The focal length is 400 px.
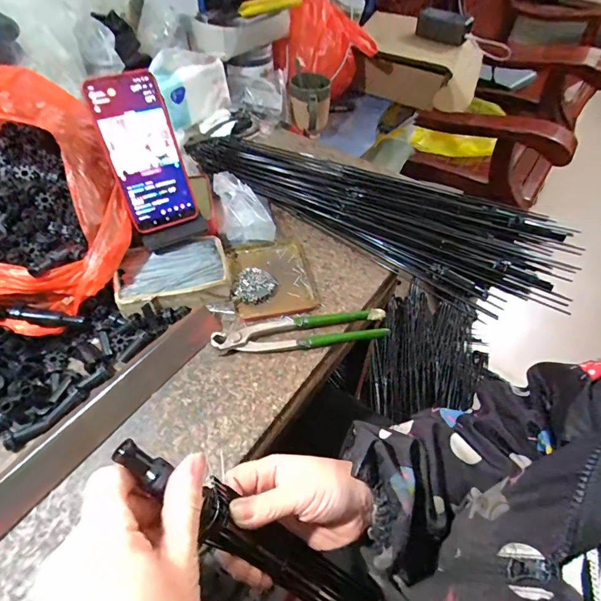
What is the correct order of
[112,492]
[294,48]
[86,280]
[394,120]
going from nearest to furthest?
[112,492] → [86,280] → [294,48] → [394,120]

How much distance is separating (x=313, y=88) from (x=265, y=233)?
0.416 meters

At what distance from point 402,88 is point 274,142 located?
472mm

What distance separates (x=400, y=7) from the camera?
104.8 centimetres

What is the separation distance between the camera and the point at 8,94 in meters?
0.413

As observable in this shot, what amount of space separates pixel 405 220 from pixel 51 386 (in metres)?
0.472

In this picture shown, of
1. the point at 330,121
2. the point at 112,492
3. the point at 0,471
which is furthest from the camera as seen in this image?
the point at 330,121

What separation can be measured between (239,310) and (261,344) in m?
0.061

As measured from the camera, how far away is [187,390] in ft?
1.350

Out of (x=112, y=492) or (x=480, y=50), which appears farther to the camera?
(x=480, y=50)

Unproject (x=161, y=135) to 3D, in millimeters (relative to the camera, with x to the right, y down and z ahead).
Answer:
(-157, -187, 450)

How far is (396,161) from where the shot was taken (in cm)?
109.9

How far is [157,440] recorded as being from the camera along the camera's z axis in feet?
1.243

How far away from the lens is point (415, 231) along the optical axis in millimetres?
546

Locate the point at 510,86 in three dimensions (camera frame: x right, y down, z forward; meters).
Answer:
(0.967, -0.987, 1.827)

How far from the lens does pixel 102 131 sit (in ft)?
1.394

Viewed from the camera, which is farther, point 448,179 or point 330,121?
point 448,179

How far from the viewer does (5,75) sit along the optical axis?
41.8cm

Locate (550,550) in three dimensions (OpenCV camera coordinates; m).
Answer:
(0.129, 0.129, 0.204)

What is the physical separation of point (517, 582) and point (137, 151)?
49.3 centimetres

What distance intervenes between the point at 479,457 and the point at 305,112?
0.721 m

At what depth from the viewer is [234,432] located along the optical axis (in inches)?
15.20

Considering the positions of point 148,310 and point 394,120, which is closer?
point 148,310
